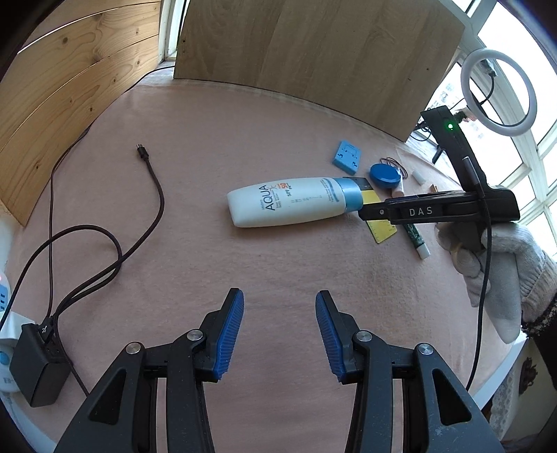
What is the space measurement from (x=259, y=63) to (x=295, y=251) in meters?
0.313

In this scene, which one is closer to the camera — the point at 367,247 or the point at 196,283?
the point at 196,283

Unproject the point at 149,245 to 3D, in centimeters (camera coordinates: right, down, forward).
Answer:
(-10.7, 0.7, 15.2)

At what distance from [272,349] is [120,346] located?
0.378ft

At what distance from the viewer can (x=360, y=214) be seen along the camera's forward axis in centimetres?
22.2

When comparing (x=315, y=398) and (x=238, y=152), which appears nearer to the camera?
(x=315, y=398)

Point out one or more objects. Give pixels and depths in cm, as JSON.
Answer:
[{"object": "sunscreen bottle", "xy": [289, 206], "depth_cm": 18.6}, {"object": "table", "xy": [209, 146], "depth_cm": 21.8}]

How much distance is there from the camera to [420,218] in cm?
16.8

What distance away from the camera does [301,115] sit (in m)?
0.305

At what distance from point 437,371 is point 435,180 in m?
0.478

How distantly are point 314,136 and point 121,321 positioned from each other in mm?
313

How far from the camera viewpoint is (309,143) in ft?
0.898

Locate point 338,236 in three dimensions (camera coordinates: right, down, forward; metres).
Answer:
(0.058, -0.001, 0.214)

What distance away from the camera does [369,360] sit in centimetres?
6.1

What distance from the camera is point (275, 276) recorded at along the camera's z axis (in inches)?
6.86

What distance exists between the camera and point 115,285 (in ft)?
0.420

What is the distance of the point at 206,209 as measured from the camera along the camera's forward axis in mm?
184

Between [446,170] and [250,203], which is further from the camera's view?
[446,170]
